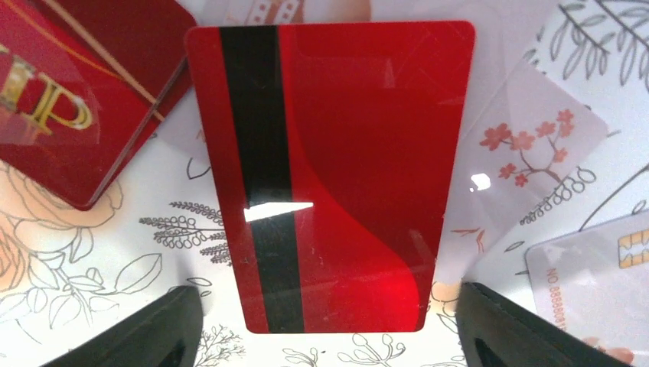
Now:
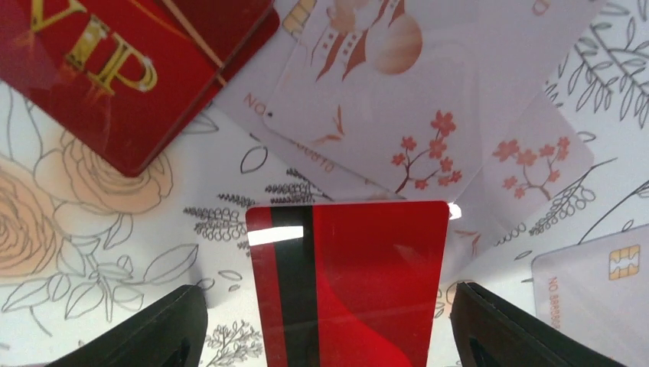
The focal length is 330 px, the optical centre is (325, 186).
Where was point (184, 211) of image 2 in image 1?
[139, 221]
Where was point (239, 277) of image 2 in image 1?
[209, 283]
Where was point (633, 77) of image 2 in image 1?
[634, 31]
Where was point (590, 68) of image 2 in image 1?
[577, 25]
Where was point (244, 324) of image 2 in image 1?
[223, 328]
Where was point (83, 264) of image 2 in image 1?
[55, 277]
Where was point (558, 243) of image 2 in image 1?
[554, 231]
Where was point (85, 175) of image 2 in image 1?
[34, 192]
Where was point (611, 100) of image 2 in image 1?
[608, 62]
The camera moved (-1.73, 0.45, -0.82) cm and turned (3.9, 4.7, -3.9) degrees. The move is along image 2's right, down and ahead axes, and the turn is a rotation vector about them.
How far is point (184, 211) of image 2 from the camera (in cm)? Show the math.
Match in image 1: (139, 221)
Lens distortion: small
With the camera's turn undone = (139, 221) rotated by (-3.9, -4.7, 3.9) degrees = (97, 232)
Parallax in x = 97 - 184 = -87 px
Pixels from centre = 97 - 325 = -228 px
Depth = (focal length * move right - pixels from centre * move ahead) / parallax = (330 * (-1.73) - (-228) * (-0.82)) / (-87) = (-570.9 - 186.96) / (-87) = -757.86 / (-87) = 8.7 cm
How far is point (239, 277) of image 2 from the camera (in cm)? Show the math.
Match in image 1: (209, 283)
Lens distortion: small
With the camera's turn undone = (209, 283) rotated by (-3.9, -4.7, 3.9) degrees = (167, 302)
Parallax in x = 167 - 239 = -72 px
Pixels from centre = 167 - 325 = -158 px
Depth = (focal length * move right - pixels from centre * move ahead) / parallax = (330 * (-1.73) - (-158) * (-0.82)) / (-72) = (-570.9 - 129.56) / (-72) = -700.46 / (-72) = 9.7 cm
